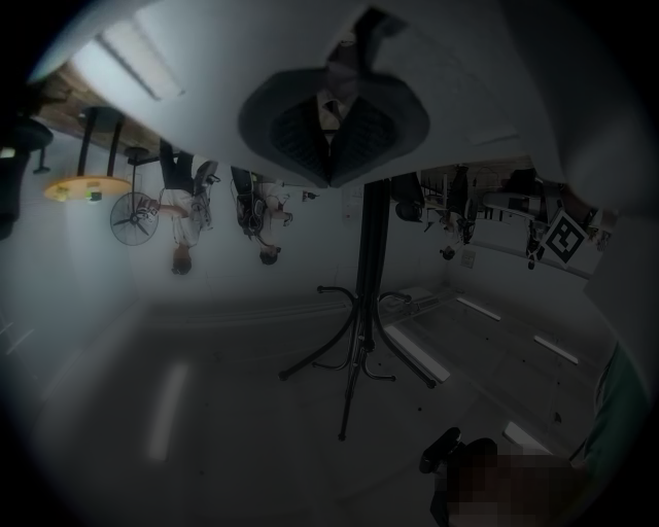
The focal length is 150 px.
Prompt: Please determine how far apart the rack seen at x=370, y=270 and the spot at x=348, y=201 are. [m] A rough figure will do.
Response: About 2.8 m apart.

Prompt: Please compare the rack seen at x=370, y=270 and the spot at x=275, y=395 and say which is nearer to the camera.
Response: The rack seen at x=370, y=270 is closer.

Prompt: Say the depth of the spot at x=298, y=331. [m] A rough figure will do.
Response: Close to 3.2 m.

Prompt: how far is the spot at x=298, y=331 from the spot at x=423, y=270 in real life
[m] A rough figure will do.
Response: I get 4.1 m.

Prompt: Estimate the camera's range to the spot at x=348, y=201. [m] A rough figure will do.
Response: Its depth is about 2.8 m.

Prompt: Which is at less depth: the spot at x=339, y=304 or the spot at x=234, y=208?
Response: Pretty sure it's the spot at x=234, y=208.

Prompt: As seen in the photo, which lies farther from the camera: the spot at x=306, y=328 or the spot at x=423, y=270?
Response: The spot at x=423, y=270 is further.

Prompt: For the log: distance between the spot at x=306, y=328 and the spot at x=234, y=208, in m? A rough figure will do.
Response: ~2.8 m

